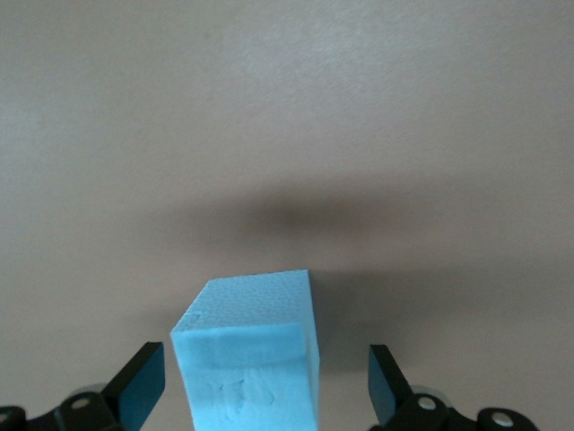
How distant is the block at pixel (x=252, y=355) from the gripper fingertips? 1.2 inches.
